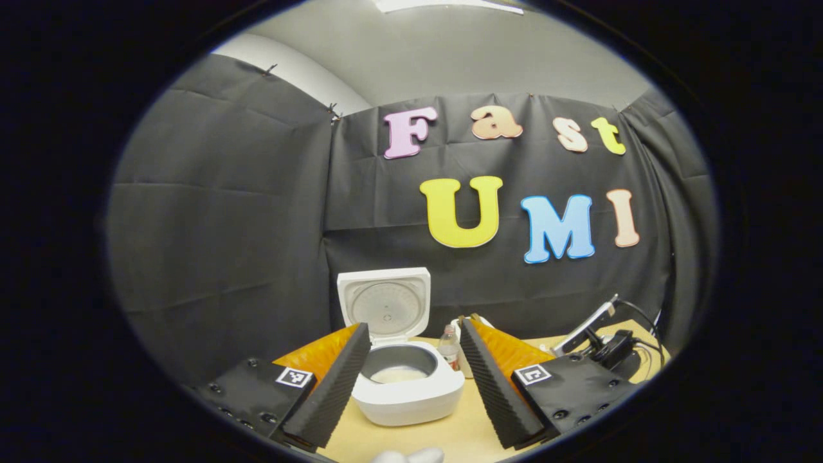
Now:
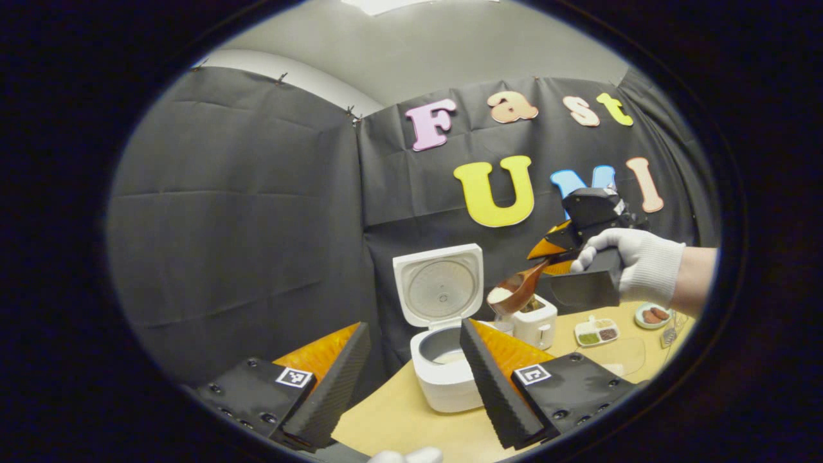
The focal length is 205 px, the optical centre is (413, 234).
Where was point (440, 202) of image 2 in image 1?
[402, 215]
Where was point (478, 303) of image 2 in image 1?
[423, 325]
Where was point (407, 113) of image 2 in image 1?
[386, 118]
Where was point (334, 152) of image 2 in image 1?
[305, 150]
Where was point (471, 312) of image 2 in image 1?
[416, 332]
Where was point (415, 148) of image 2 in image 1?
[386, 155]
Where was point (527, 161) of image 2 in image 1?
[499, 182]
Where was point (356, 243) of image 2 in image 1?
[314, 246]
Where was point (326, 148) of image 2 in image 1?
[298, 146]
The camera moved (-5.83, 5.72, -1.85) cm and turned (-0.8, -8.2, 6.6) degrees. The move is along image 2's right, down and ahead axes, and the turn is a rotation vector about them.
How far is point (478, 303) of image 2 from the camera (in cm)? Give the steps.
Same point in image 1: (423, 325)
Lens distortion: too large to triangulate
Estimated depth ≈ 61.9 cm
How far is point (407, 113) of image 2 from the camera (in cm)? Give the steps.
Same point in image 1: (386, 118)
Lens distortion: too large to triangulate
Estimated depth ≈ 100.1 cm
